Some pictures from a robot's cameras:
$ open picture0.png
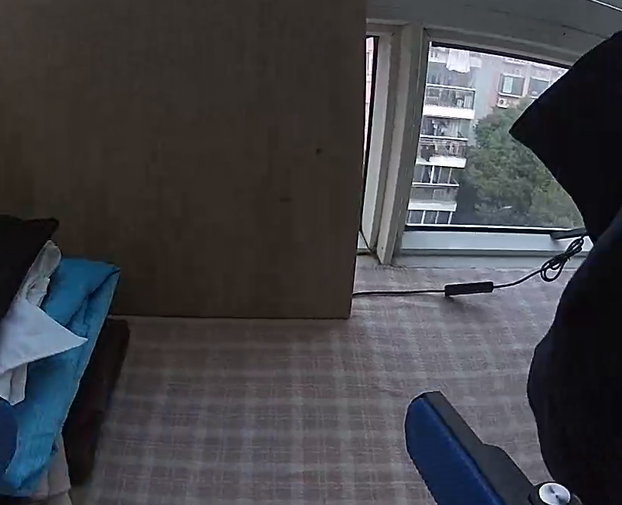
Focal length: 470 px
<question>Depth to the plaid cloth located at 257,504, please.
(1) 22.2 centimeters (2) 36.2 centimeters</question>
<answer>(2) 36.2 centimeters</answer>
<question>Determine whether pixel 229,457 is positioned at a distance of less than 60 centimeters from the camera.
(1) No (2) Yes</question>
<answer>(2) Yes</answer>
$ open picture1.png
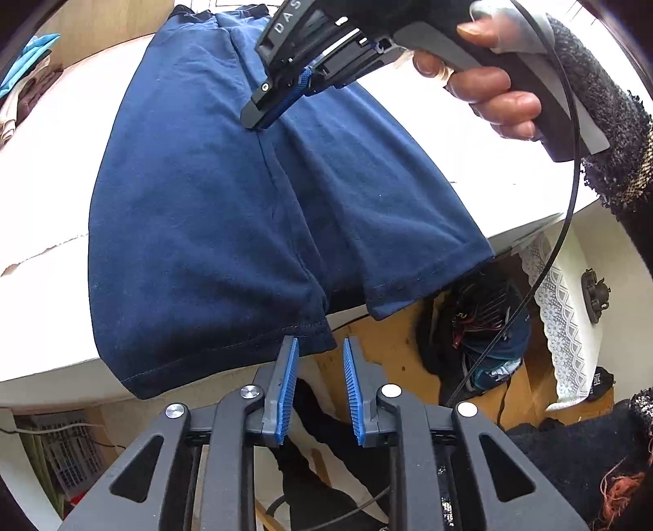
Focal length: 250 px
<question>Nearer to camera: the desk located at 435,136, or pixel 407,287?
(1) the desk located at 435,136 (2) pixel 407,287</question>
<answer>(2) pixel 407,287</answer>
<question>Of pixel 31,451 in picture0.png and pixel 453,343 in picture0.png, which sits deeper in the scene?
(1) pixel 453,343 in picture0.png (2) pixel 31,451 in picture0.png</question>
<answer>(1) pixel 453,343 in picture0.png</answer>
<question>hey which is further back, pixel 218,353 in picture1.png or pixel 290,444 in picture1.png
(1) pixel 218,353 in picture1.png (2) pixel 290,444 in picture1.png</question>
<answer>(2) pixel 290,444 in picture1.png</answer>
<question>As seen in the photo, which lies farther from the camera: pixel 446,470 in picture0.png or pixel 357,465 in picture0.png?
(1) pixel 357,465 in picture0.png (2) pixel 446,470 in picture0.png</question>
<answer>(1) pixel 357,465 in picture0.png</answer>
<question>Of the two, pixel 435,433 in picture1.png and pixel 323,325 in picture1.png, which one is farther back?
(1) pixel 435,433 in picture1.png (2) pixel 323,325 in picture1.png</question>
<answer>(2) pixel 323,325 in picture1.png</answer>
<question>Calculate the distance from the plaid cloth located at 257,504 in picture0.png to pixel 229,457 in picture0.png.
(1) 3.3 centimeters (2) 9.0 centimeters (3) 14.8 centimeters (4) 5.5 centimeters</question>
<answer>(4) 5.5 centimeters</answer>
